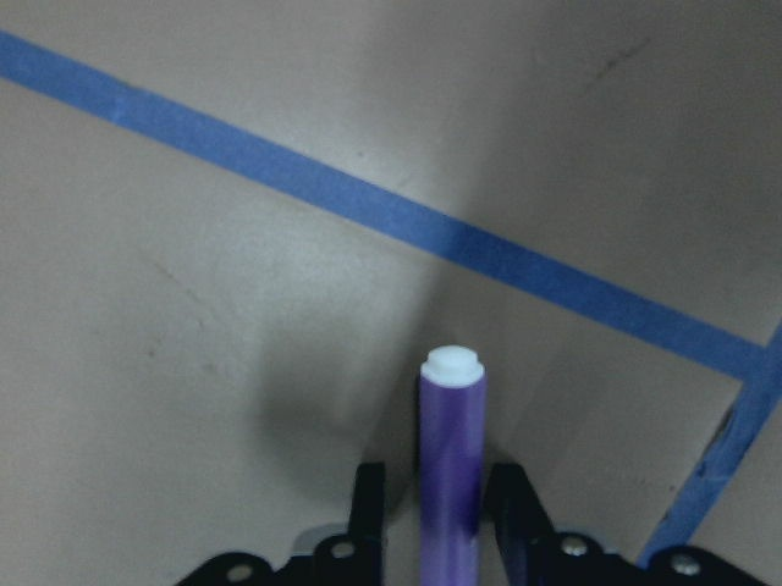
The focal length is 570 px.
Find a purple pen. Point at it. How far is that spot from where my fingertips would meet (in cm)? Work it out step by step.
Where the fingertips would meet: at (438, 498), depth ≈ 16.0 cm
Purple pen: at (452, 372), depth ≈ 13.3 cm
Forward = object depth − fingertip depth = 13.3 − 16.0 = -2.7 cm
Right of the fingertips ≈ 0.1 cm
Down from the fingertips ≈ -3.9 cm
Straight-line distance = √(forward² + right² + down²) = √((-2.7)² + 0.1² + (-3.9)²) = 4.7 cm
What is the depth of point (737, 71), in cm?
12.5
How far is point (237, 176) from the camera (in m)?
0.13
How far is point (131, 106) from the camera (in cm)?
13.1
